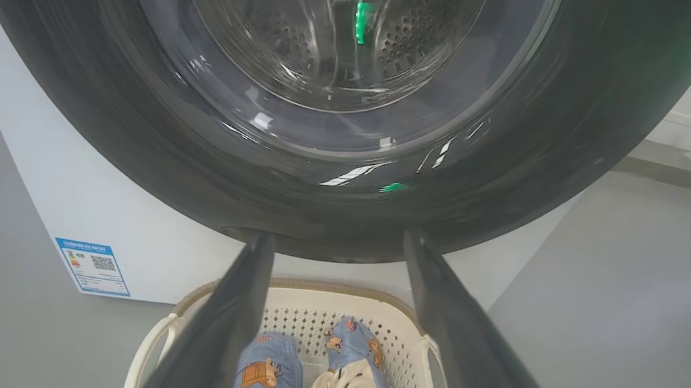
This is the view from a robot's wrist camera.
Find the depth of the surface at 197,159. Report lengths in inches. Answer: roughly 11.8 in
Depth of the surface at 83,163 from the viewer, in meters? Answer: roughly 0.331 m
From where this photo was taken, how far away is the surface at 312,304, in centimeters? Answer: roughly 43.1 cm
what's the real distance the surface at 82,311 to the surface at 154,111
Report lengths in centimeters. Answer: roughly 37.7 cm
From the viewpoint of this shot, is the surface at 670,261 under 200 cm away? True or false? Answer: true
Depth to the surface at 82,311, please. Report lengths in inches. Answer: roughly 18.4 in
